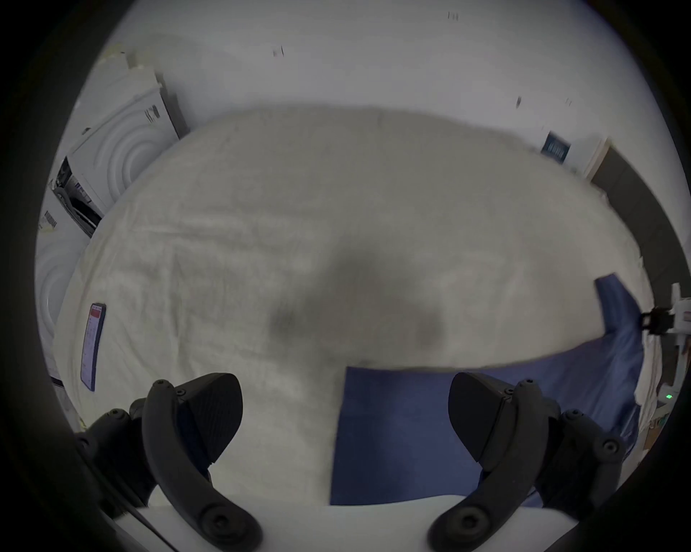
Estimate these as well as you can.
### Camera distance of the spot at pixel (219, 271), in cm?
Measured from the camera, the spot at pixel (219, 271) is 20.6 cm away.

### How far is the spot at pixel (219, 271) from the spot at pixel (464, 185), in cm?
Measured point to point, the spot at pixel (219, 271) and the spot at pixel (464, 185) are 38.1 cm apart.

### Give the depth of the spot at pixel (216, 140) relative to the camera. [cm]
In this image, the depth of the spot at pixel (216, 140) is roughly 43.2 cm.

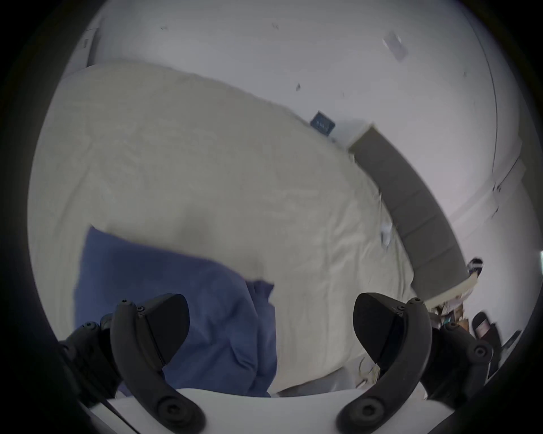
### Camera distance of the spot at pixel (250, 289), in cm?
Measured from the camera, the spot at pixel (250, 289) is 19.4 cm away.

### How far is the spot at pixel (250, 289) from the spot at pixel (361, 162), in cm?
Measured point to point, the spot at pixel (250, 289) and the spot at pixel (361, 162) are 108.0 cm apart.

### Give the depth of the spot at pixel (179, 290) relative to the camera. [cm]
In this image, the depth of the spot at pixel (179, 290) is roughly 14.8 cm.

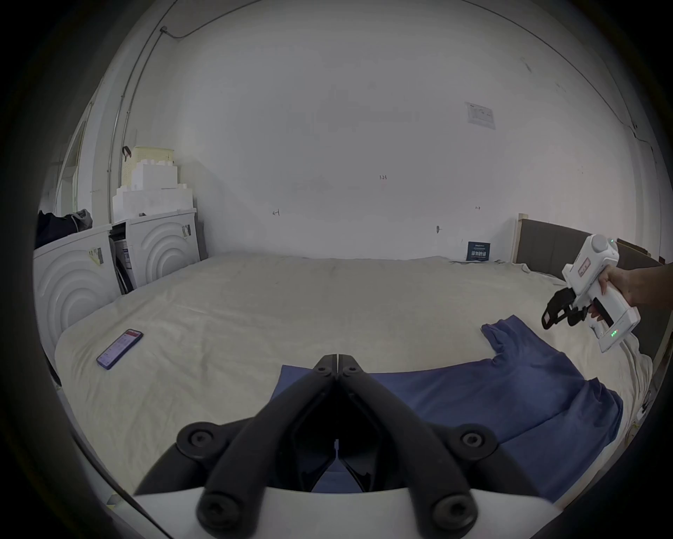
### Camera distance of the spot at pixel (493, 345), in cm?
Measured from the camera, the spot at pixel (493, 345) is 33.4 cm away.

### How far is the spot at pixel (382, 247) from the spot at pixel (239, 222), in cm?
Measured point to point, the spot at pixel (382, 247) and the spot at pixel (239, 222) are 93.3 cm apart.

### Give the depth of the spot at pixel (382, 247) relative to the camera. [cm]
In this image, the depth of the spot at pixel (382, 247) is roughly 113.2 cm.

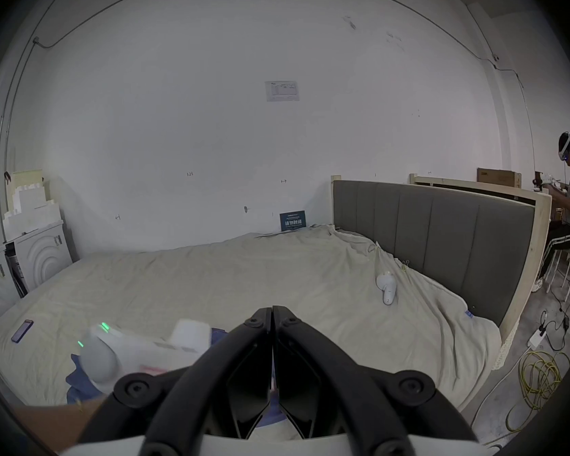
### Camera distance of the spot at pixel (375, 294), in cm?
Measured from the camera, the spot at pixel (375, 294) is 52.0 cm away.

### How far is the spot at pixel (168, 224) from the spot at pixel (371, 311), in cm?
Measured point to point, the spot at pixel (168, 224) and the spot at pixel (371, 311) are 125.6 cm apart.

### Give the depth of the spot at pixel (355, 144) relative to the camera. [cm]
In this image, the depth of the spot at pixel (355, 144) is roughly 128.6 cm.

